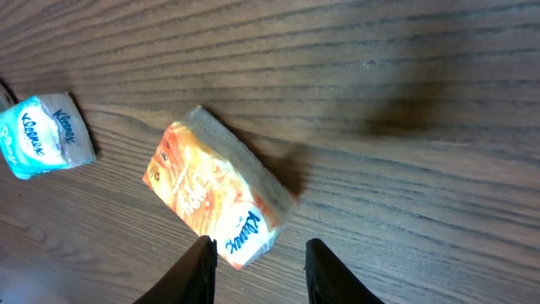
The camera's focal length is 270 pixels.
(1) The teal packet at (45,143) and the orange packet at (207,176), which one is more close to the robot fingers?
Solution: the orange packet
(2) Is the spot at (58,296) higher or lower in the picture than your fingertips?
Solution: lower
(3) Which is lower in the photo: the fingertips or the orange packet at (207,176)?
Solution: the fingertips
